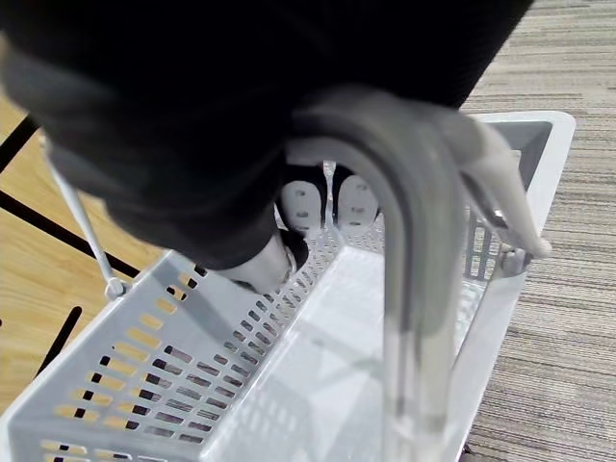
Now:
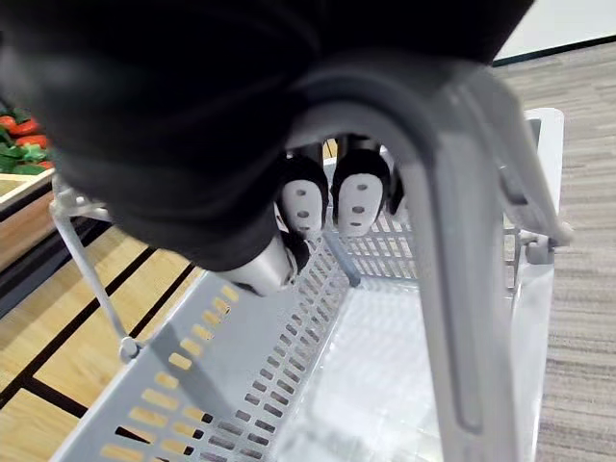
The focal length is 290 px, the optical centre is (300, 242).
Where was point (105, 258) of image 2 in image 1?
hidden
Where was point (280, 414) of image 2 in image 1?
hidden
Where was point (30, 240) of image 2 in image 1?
out of view
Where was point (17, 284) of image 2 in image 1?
out of view
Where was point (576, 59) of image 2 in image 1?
out of view
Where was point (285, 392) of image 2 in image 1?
hidden
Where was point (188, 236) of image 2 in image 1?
on the gripper
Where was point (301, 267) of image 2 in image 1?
on the gripper
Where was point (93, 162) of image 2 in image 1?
on the gripper
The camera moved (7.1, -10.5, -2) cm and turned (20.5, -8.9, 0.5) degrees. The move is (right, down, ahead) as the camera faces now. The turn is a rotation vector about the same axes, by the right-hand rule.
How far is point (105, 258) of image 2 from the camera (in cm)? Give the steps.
In image 1: hidden, so can't triangulate
Depth ≈ 50.1 cm
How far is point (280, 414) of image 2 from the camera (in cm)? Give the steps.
In image 1: hidden, so can't triangulate
Depth ≈ 31.9 cm
